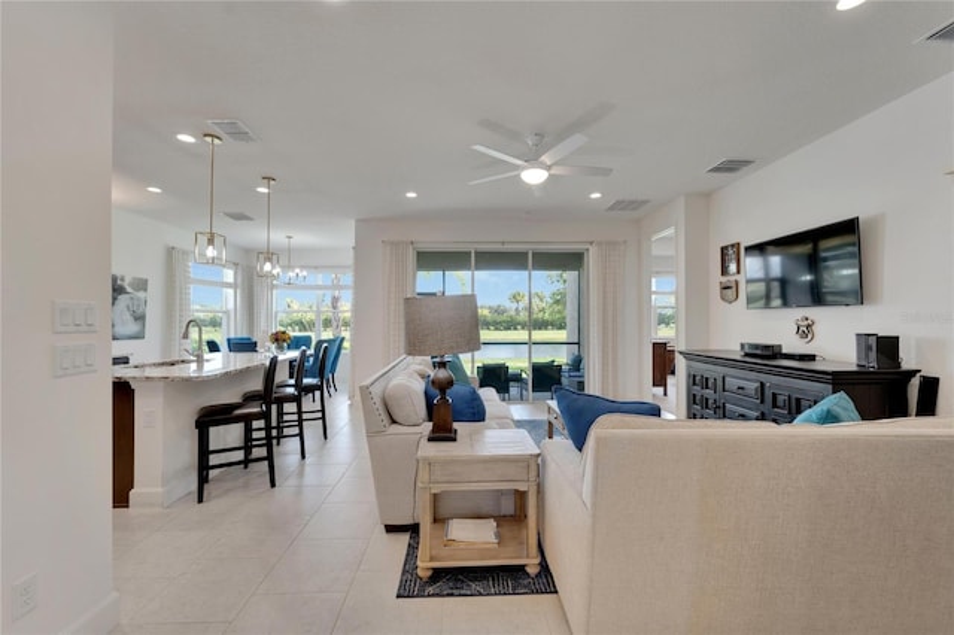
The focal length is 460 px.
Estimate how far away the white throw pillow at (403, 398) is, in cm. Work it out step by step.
Edges: (408, 370), (408, 426)
True span ≈ 33.9 cm
Span in pixels = 426 - 370 = 56 px
Depth = focal length × true span / span in pixels = 460 × 33.9 / 56 = 278.5 cm
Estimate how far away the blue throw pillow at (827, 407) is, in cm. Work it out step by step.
Edges: (792, 422), (860, 416)
True span ≈ 26.8 cm
Span in pixels = √((860 - 792)² + (422 - 416)²) = 68 px
Depth = focal length × true span / span in pixels = 460 × 26.8 / 68 = 181.3 cm
